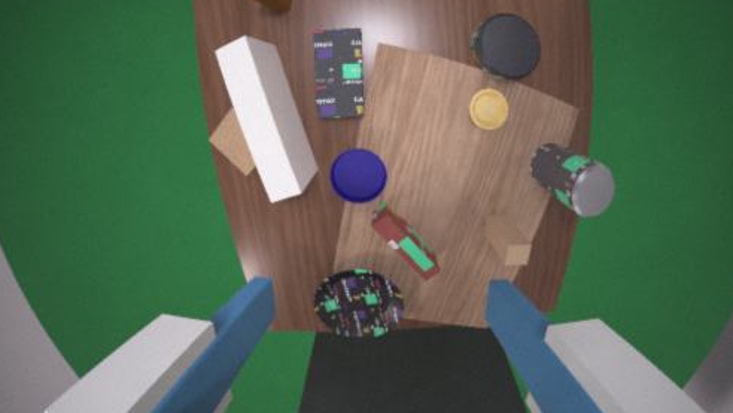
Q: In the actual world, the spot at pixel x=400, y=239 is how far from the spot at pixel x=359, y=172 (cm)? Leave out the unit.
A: 10.3
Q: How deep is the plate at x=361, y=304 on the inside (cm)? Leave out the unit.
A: 1.6
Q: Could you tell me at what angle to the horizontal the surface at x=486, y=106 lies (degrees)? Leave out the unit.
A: 1
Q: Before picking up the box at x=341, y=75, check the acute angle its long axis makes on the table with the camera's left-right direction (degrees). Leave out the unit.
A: 88
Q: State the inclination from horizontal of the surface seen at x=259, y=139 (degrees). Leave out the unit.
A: 0
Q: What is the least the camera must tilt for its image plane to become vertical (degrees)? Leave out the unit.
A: 68
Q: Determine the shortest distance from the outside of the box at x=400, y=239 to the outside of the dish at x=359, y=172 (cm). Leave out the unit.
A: 1.7
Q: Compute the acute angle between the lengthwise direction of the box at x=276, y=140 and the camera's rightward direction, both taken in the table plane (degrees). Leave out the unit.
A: 73
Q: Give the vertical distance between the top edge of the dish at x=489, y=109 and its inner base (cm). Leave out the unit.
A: 1.0
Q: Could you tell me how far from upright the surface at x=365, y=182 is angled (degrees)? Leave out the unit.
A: 90
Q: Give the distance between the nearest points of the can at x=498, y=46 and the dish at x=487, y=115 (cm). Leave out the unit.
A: 1.7
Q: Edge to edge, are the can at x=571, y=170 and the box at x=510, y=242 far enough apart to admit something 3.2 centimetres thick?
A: yes
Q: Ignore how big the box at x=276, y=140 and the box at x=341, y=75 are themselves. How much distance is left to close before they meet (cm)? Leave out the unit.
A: 2.7
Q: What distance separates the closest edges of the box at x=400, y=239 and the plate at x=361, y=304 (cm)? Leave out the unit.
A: 4.8
